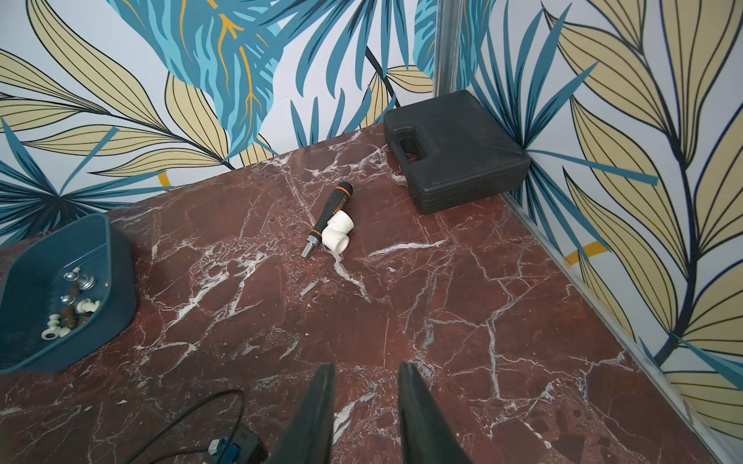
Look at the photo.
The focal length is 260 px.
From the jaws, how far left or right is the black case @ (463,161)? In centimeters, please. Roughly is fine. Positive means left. -16
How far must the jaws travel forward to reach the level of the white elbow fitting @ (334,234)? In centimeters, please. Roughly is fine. 32
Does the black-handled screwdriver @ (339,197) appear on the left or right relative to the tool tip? left
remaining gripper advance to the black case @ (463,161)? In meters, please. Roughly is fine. 0.37
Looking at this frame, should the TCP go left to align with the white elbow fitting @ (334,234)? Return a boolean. true
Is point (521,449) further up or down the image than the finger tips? down
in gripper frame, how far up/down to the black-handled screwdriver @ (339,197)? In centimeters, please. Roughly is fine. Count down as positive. 8
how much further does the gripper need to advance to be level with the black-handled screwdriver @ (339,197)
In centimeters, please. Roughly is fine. 38
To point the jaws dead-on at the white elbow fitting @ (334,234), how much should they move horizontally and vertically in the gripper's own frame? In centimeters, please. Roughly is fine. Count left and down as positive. (5, 11)
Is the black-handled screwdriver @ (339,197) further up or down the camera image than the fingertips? up
